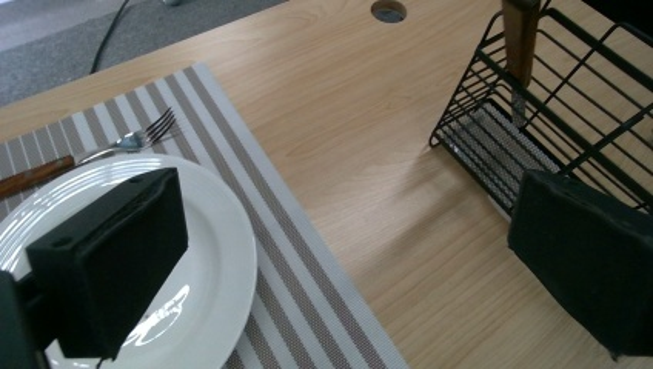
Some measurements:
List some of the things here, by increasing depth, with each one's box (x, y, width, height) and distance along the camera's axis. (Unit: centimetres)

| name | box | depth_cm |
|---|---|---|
| white plate | [0, 154, 257, 215] | 25.5 |
| striped placemat | [0, 63, 407, 306] | 27.1 |
| fork with wooden handle | [0, 108, 176, 90] | 33.5 |
| black wire basket | [430, 6, 223, 209] | 37.6 |

